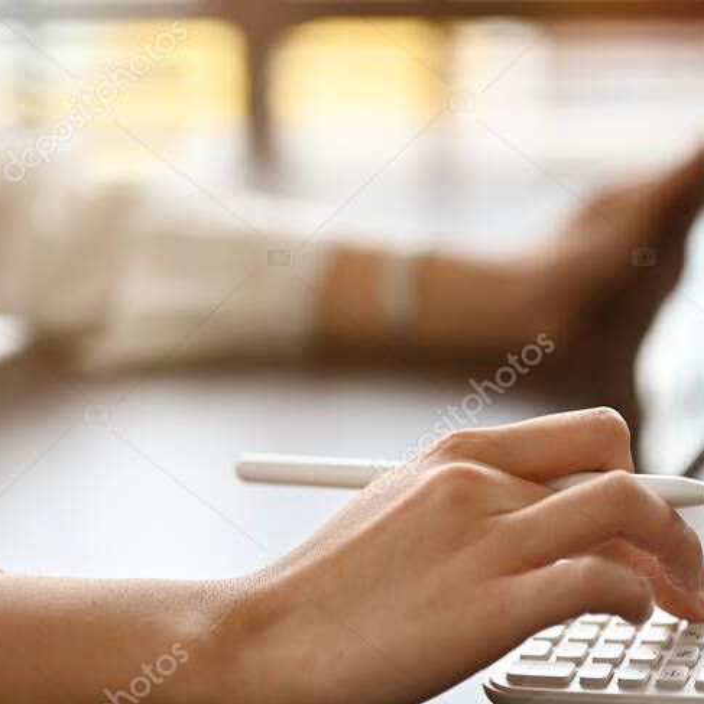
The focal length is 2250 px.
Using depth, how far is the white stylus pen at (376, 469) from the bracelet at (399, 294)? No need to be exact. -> 29 centimetres
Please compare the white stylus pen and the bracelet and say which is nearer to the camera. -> The white stylus pen
